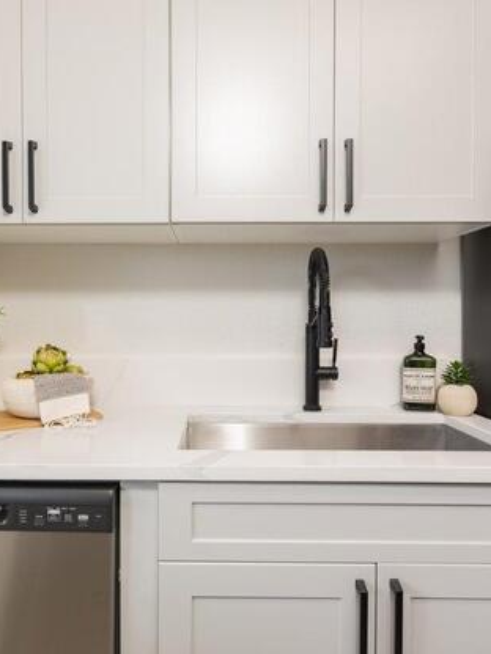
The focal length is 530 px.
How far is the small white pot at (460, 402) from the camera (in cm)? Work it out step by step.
Edge pixels: (437, 400), (478, 400)
Physical span ≈ 11.8 cm
Span in the image = 478 - 437 = 41 px
Distance = focal length · physical span / span in the image = 530 · 11.8 / 41 = 152.5 cm
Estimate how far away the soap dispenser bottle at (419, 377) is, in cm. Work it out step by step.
Edge pixels: (419, 335), (419, 410)
Physical span ≈ 22.6 cm
Span in the image = 410 - 335 = 75 px
Distance = focal length · physical span / span in the image = 530 · 22.6 / 75 = 159.7 cm
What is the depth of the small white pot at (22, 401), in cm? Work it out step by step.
Edge pixels: (21, 378), (21, 417)
Physical span ≈ 10.5 cm
Span in the image = 417 - 378 = 39 px
Distance = focal length · physical span / span in the image = 530 · 10.5 / 39 = 142.7 cm
